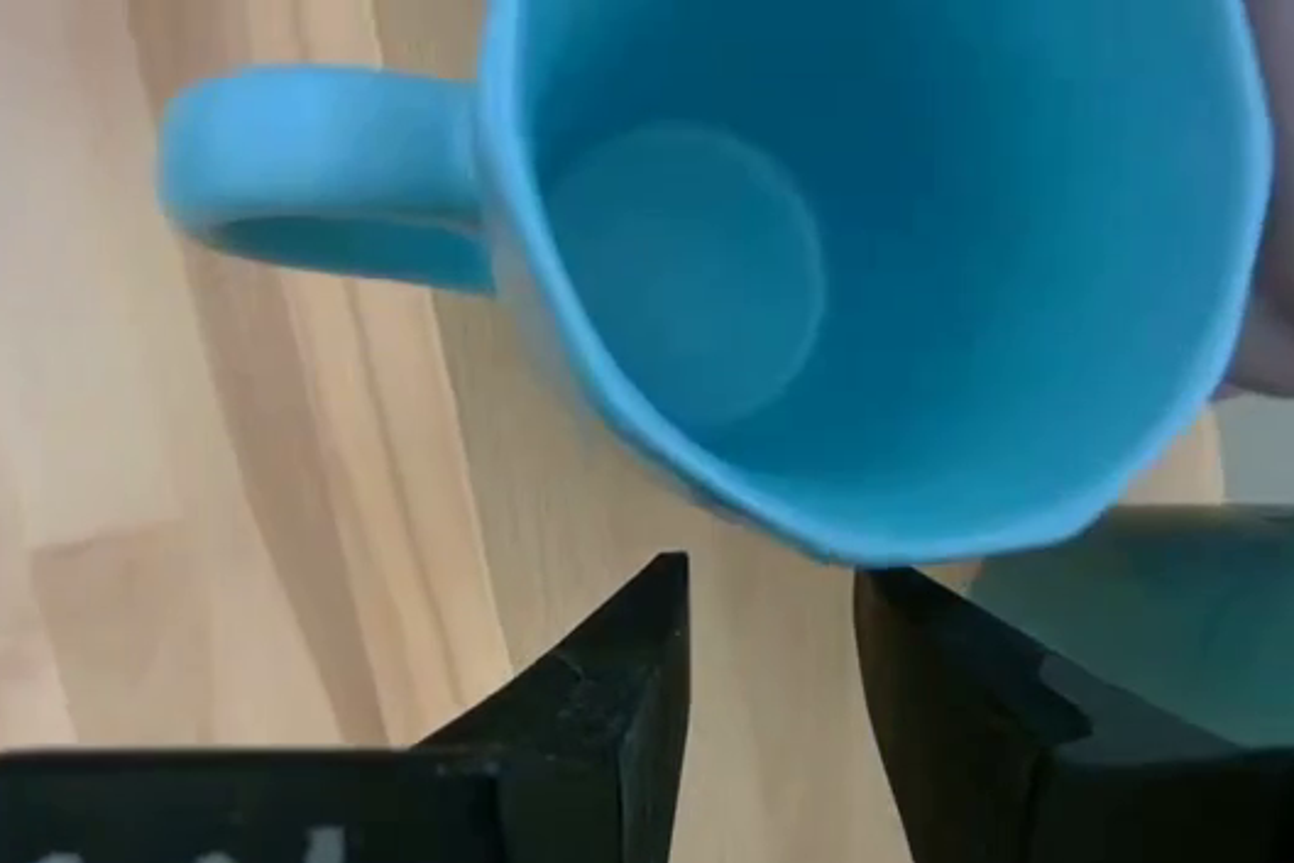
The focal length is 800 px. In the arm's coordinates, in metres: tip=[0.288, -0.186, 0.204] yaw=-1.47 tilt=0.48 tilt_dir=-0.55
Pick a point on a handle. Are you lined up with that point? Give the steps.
Handle: at (316, 155)
Going straight down, the gripper lands at: (569, 503)
Gap right in the image ≈ -0.056 m
Gap up in the image ≈ 0.044 m
Image right, in the arm's axes = (cos(yaw), sin(yaw)) = (cos(-1.47), sin(-1.47)) = (0.101, -0.995)
Image up, in the arm's axes = (-sin(yaw), cos(yaw)) = (0.995, 0.101)
Move = gap right × image right + gap up × image up = -0.056 × (0.101, -0.995) + 0.044 × (0.995, 0.101) = (0.038, 0.060) m
Goal = tip + move = (0.288, -0.186) + (0.038, 0.060) = (0.326, -0.126) m
Length of the move = √(0.038² + 0.060²) = 0.071 m
Lined up (within 0.02 m)? 0.071 ≥ 0.02, so no
